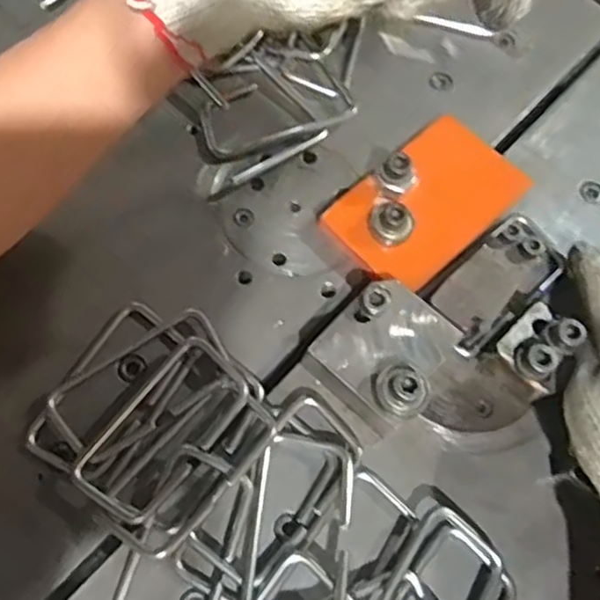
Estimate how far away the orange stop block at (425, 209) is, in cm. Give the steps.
Edge pixels: (359, 261), (487, 143)
Real size ~ 11.2 cm
Apparent size = sqrt((487 - 359)**2 + (261 - 143)**2) = 174 px
Focal length ~ 650 px
Distance = focal length * real size / apparent size = 650 * 11.2 / 174 = 41.8 cm
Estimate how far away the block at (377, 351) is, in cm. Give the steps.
Edge pixels: (432, 308), (343, 404)
Real size ~ 7.4 cm
Apparent size = sqrt((432 - 343)**2 + (404 - 308)**2) = 131 px
Distance = focal length * real size / apparent size = 650 * 7.4 / 131 = 36.7 cm
